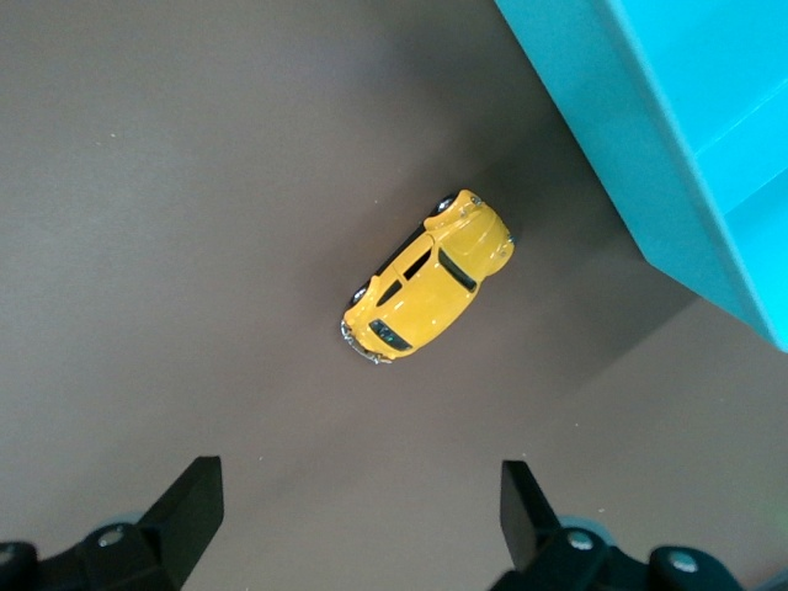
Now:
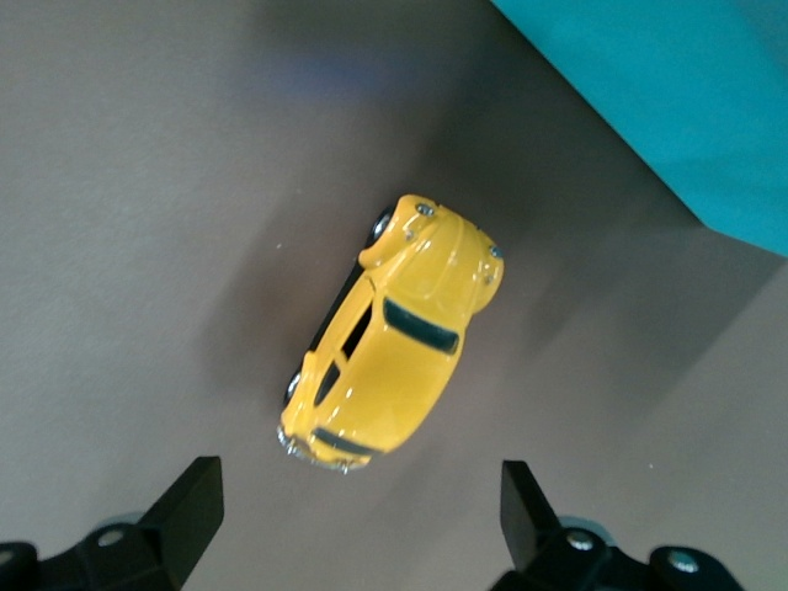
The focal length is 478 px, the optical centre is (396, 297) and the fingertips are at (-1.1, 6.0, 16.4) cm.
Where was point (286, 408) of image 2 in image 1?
[350, 309]
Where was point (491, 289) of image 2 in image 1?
[502, 262]
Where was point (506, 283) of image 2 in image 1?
[511, 262]
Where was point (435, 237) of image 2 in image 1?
[476, 220]
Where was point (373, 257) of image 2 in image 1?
[435, 223]
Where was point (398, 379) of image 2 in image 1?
[437, 299]
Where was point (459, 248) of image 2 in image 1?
[489, 231]
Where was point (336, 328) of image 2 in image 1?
[400, 262]
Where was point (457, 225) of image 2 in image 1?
[491, 217]
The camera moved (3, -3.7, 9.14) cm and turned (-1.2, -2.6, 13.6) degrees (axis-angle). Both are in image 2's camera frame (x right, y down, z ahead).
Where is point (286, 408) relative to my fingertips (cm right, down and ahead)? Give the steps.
In image 1: (350, 309)
Lens distortion: small
Corrected for the turn = (350, 309) rotated by (1.2, 2.6, -13.6) degrees = (375, 307)
Parallax in y = 307 - 408 = -101 px
Pixels from centre = 307 - 297 = 10 px
Depth = (focal length * move down - pixels from centre * move ahead) / parallax = (478 * (-3.7) - 10 * 9.14) / (-101) = (-1768.6 - 91.4) / (-101) = -1860 / (-101) = 18.4 cm
Right of the camera = (x - centre x) * depth / focal length = (286 - 396) * 18.4 / 478 = -4.2 cm
Down from the camera = (y - centre y) * depth / focal length = (408 - 297) * 18.4 / 478 = 4.3 cm
Offset = (right, down, depth) - fingertips = (-4.2, 4.3, 18.4) - (-1.1, 6.0, 16.4) = (-3.1, -1.7, 2.0) cm
Would the fingertips close on that exact spot? no
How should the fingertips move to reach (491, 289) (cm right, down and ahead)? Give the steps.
In image 1: (502, 262)
Lens distortion: small
Corrected for the turn = (502, 262) rotated by (1.2, 2.6, -13.6) degrees = (512, 225)
Parallax in y = 225 - 289 = -64 px
Pixels from centre = 225 - 297 = -72 px
Depth = (focal length * move down - pixels from centre * move ahead) / parallax = (478 * (-3.7) - (-72) * 9.14) / (-64) = (-1768.6 - (-658.08)) / (-64) = -1110.52 / (-64) = 17.4 cm
Right of the camera = (x - centre x) * depth / focal length = (491 - 396) * 17.4 / 478 = 3.5 cm
Down from the camera = (y - centre y) * depth / focal length = (289 - 297) * 17.4 / 478 = -0.3 cm
Offset = (right, down, depth) - fingertips = (3.5, -0.3, 17.4) - (-1.1, 6.0, 16.4) = (4.6, -6.3, 1.0) cm
Would the fingertips close on that exact spot? no
